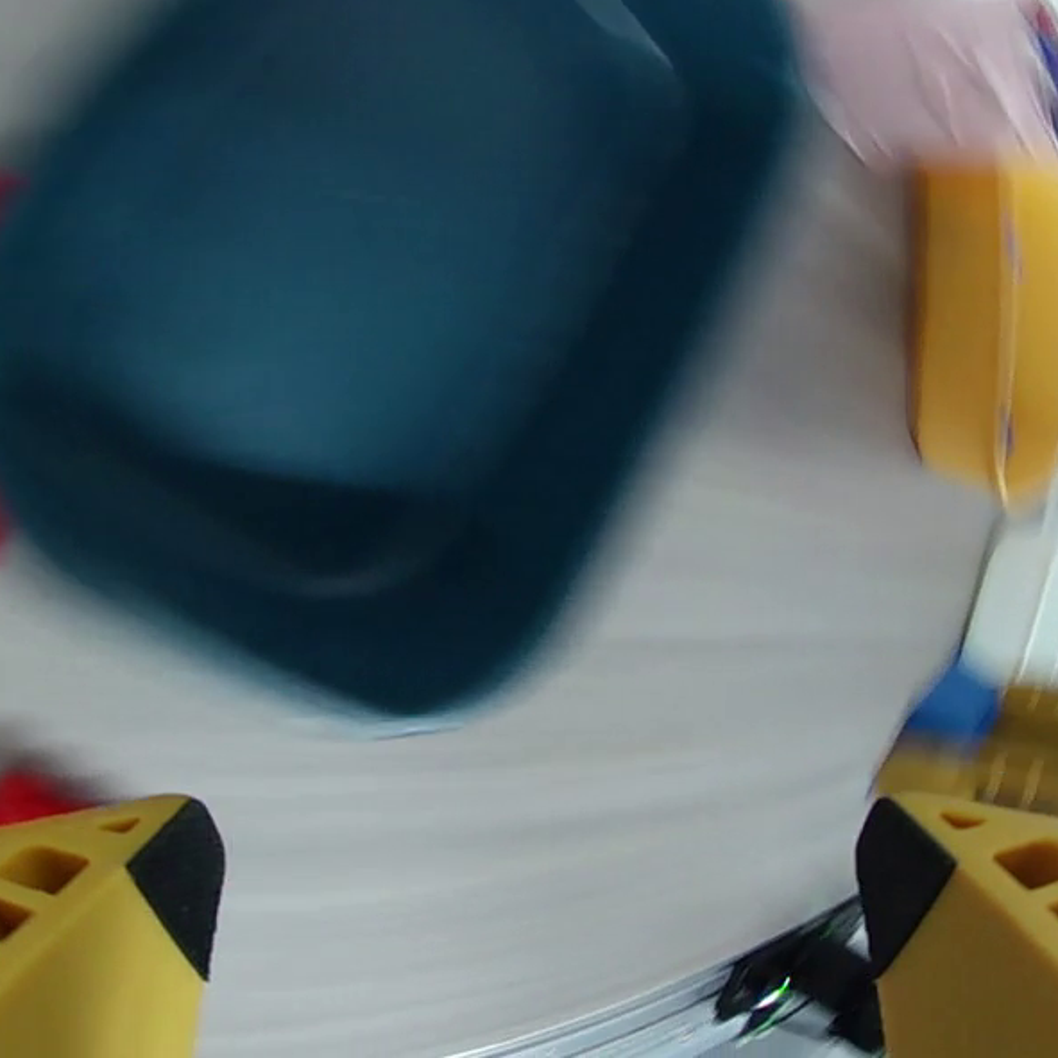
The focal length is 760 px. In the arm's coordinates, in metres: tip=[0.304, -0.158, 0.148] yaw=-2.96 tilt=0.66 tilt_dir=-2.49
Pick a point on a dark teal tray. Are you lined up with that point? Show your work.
Dark teal tray: pixel (341, 303)
Going straight down, the gripper lands at: (294, 650)
Error right in the picture ≈ 0.032 m
Error up in the picture ≈ 0.079 m
Picture right, in the arm's axes = (cos(yaw), sin(yaw)) = (cos(-2.96), sin(-2.96)) = (-0.984, -0.181)
Picture up, in the arm's axes = (-sin(yaw), cos(yaw)) = (0.181, -0.984)
Move = error right × picture right + error up × picture up = 0.032 × (-0.984, -0.181) + 0.079 × (0.181, -0.984) = (-0.017, -0.084) m
New position = tip + move = (0.304, -0.158) + (-0.017, -0.084) = (0.287, -0.242) m
Distance to move = √((-0.017)² + (-0.084)²) = 0.086 m
Lined up (within 0.02 m)? 0.086 ≥ 0.02, so no
